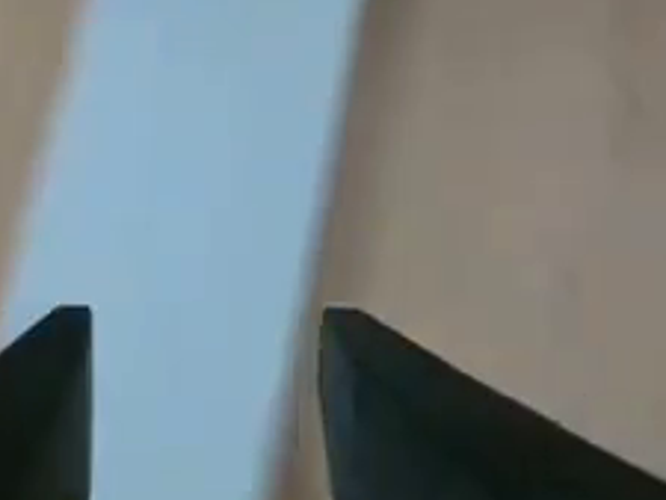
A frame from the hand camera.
**The spot at (377,170) — depth? Roughly is fine.**
0.21 m

**Need depth of the spot at (143,229) from the camera. Roughly is fine.**
0.19 m

**What's the distance to the spot at (626,418) from the camera position? Roughly is fine.**
0.21 m

**Camera distance of the spot at (634,312)? Roughly is fine.**
0.21 m

**Less than 0.09 m from the camera: is that where the spot at (626,229) is?**
no

**What's the distance to the spot at (28,155) from the camera position? Roughly is fine.**
0.19 m

**Range to the spot at (13,39)? Roughly is fine.**
0.20 m

